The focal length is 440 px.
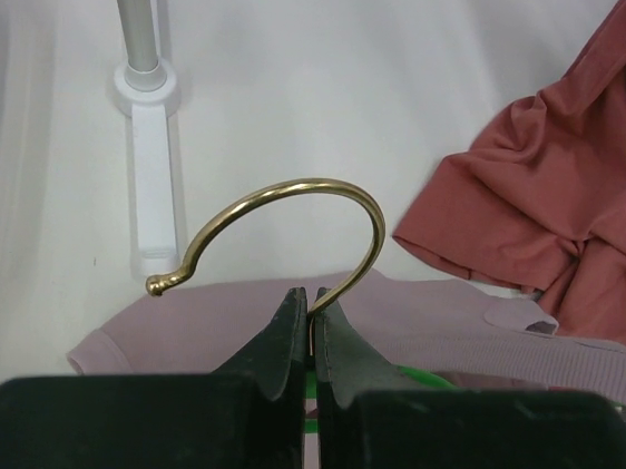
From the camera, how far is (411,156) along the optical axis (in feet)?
1.48

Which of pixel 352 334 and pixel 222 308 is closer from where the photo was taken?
pixel 352 334

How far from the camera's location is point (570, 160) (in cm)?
43.3

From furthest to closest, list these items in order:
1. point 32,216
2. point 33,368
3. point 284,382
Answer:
point 32,216, point 33,368, point 284,382

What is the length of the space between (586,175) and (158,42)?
440 mm

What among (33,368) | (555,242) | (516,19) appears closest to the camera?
(33,368)

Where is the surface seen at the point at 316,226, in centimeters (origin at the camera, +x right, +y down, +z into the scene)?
(0.3, -0.7, 39.7)

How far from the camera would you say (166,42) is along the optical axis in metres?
0.45

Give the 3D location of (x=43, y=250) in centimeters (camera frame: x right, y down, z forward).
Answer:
(-21.4, 1.2, 34.1)

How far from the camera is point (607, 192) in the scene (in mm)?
395

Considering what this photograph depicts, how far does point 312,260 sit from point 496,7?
1.472 feet

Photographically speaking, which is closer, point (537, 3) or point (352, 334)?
point (352, 334)

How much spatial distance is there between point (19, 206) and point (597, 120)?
1.732 feet

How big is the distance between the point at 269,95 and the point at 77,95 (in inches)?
7.09

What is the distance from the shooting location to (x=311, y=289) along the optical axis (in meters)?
0.37

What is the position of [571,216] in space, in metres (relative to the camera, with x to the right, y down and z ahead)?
(0.243, -0.017, 0.408)

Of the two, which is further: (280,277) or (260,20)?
(260,20)

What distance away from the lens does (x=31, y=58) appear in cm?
40.7

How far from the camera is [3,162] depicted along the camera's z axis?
0.36m

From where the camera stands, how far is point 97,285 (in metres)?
0.34

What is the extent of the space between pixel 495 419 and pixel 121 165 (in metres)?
0.40

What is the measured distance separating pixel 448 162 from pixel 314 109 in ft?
0.48

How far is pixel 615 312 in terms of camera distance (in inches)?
15.98
